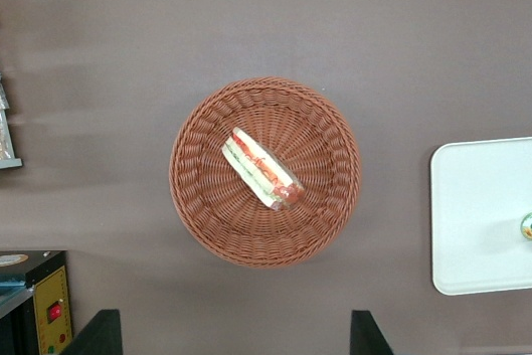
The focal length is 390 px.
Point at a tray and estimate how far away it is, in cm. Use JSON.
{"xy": [487, 206], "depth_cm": 63.4}
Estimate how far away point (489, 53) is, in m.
0.601
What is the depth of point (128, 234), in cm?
63.7
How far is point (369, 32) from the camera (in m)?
0.595
